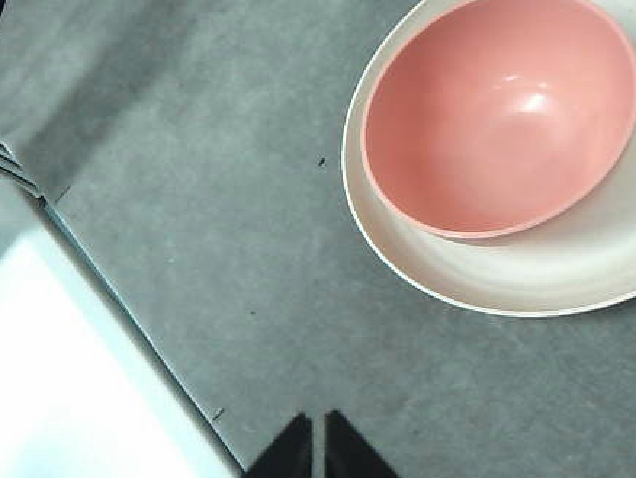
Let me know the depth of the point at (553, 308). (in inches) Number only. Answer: 11.3
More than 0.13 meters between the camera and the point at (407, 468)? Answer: yes
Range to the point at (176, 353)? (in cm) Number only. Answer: 38.9
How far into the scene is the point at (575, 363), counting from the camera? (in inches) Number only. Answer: 11.5
